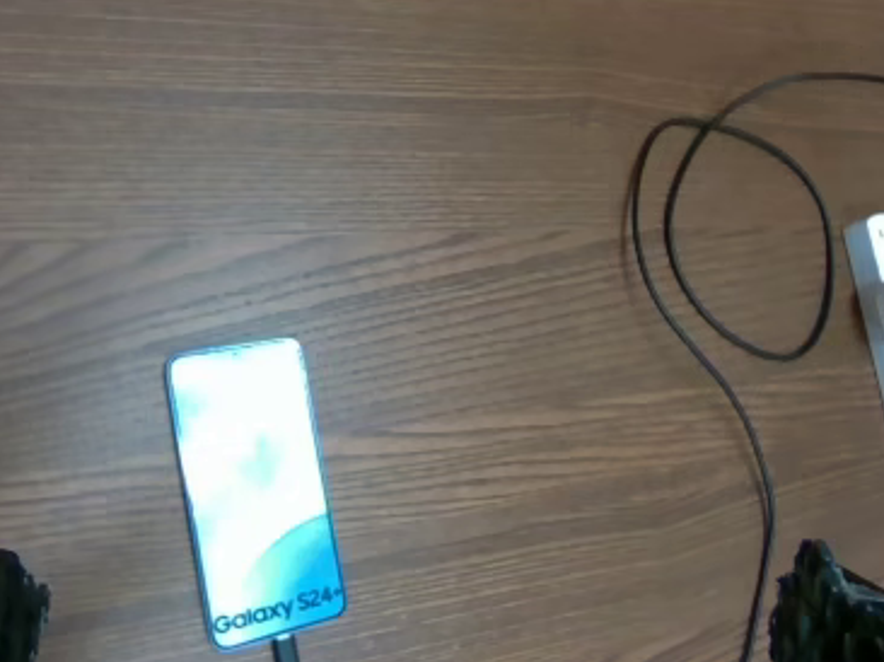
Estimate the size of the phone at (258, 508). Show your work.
Real size ≈ 15.6 cm
Endpoints: (230, 347), (280, 633)
Size in the image = √((280 - 230)² + (633 - 347)²) = 290 px
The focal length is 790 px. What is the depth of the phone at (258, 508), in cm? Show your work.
Depth = focal length · real size / size in the image = 790 · 15.6 / 290 = 42.5 cm
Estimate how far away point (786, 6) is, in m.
0.69
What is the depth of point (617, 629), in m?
0.51
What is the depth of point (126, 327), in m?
0.42
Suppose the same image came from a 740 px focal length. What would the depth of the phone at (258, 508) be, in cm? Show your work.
Depth = focal length · real size / size in the image = 740 · 15.6 / 290 = 39.8 cm
